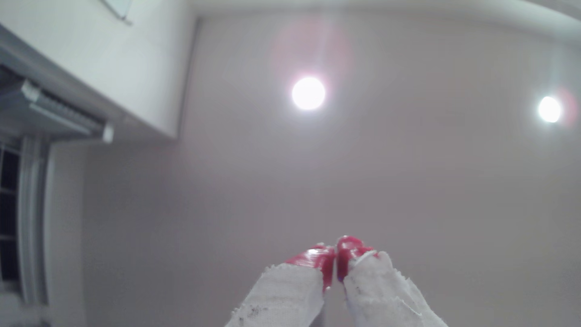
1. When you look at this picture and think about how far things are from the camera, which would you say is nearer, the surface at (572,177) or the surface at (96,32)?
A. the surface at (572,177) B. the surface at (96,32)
B
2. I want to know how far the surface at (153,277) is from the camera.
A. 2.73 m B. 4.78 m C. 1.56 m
C
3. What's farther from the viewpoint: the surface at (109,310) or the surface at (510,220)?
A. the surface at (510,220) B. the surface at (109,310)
B
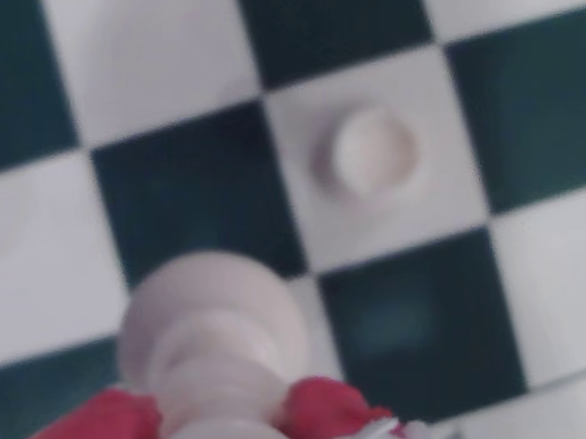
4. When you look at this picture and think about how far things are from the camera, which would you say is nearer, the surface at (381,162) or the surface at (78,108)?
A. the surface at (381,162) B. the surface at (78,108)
A
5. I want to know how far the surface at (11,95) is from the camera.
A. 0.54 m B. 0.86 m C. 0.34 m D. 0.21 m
D
